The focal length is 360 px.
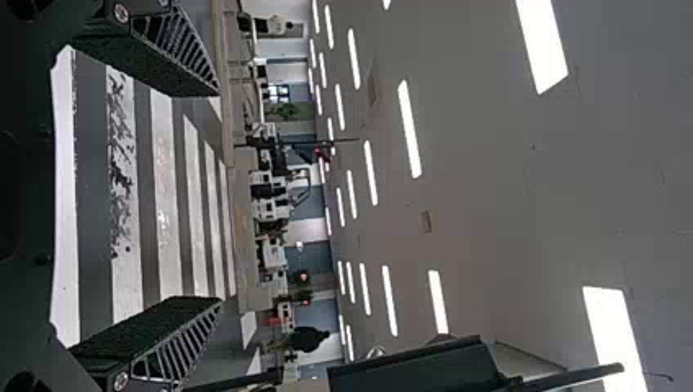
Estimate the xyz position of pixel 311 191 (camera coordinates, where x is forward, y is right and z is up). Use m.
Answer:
(13.156, -1.506, 0.095)

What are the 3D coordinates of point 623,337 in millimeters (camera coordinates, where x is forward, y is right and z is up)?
(1794, 1384, -730)

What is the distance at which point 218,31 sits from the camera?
259.04 inches

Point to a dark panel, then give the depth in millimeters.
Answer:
[417,368], 1497 millimeters

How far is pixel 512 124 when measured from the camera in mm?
2523

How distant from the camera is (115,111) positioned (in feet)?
7.76

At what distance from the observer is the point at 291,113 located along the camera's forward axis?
43.334 ft

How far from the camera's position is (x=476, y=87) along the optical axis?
2946 mm

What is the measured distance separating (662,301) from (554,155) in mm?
927

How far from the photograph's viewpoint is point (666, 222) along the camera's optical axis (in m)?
1.53

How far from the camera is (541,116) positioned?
2215mm

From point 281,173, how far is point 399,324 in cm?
581.8

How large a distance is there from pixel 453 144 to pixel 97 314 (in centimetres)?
304.8

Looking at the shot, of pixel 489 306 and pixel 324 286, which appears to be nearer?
pixel 489 306

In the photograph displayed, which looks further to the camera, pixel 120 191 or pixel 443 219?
pixel 443 219

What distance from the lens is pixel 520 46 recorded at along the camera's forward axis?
234.7 cm

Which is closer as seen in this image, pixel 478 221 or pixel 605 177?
pixel 605 177

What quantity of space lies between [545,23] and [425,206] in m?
2.54
